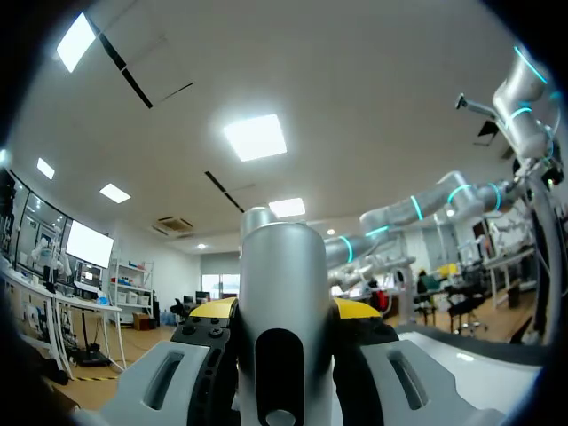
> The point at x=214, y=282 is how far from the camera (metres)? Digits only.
5.18
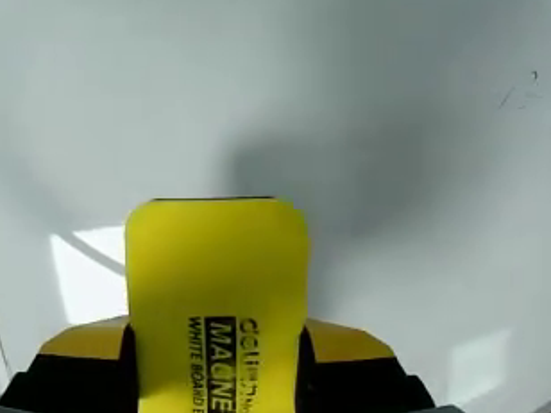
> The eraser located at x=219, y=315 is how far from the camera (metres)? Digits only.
0.09
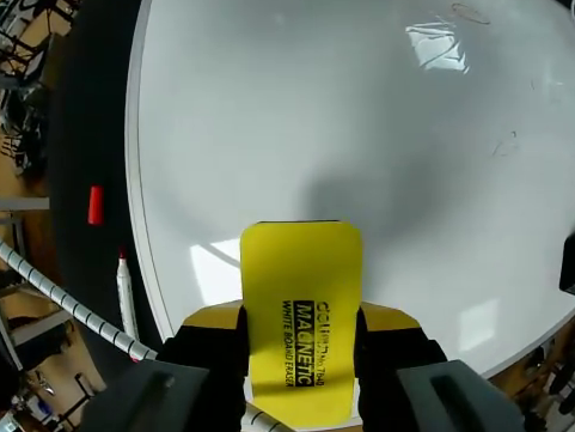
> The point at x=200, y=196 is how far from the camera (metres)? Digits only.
0.19
